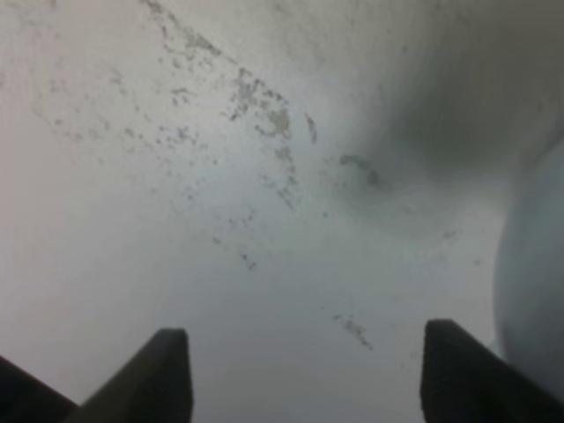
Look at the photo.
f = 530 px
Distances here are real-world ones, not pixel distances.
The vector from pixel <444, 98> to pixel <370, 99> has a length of 1.9 centimetres.
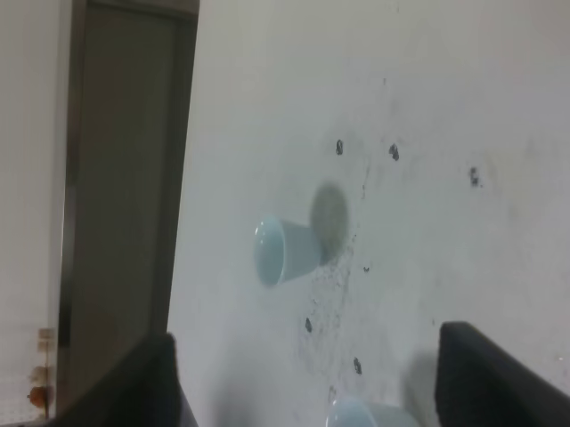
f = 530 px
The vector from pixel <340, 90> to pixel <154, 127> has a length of 82.0 centimetres.
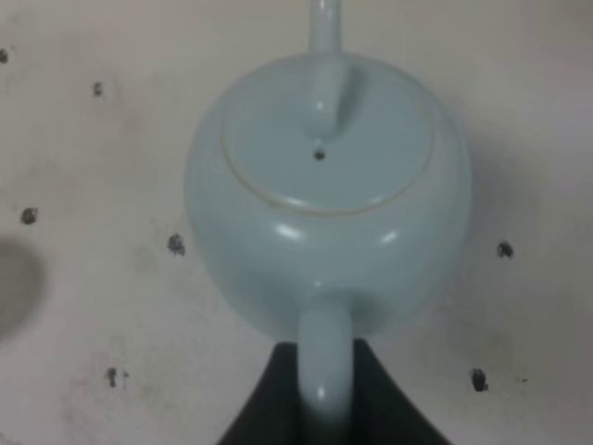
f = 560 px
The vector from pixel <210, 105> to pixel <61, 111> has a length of 8.6 centimetres.
